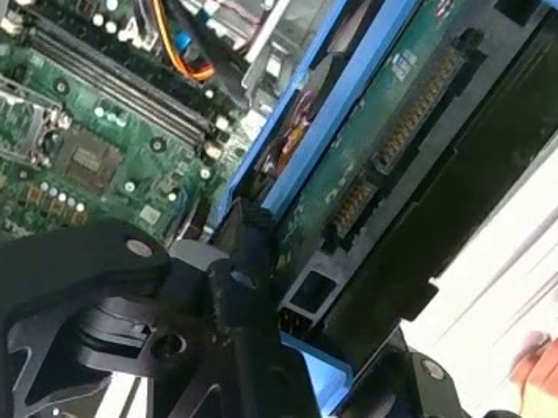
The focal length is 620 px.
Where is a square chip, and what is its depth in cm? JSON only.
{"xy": [90, 160], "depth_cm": 44.8}
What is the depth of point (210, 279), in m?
0.120
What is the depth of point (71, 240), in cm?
10.5
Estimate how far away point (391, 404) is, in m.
0.127
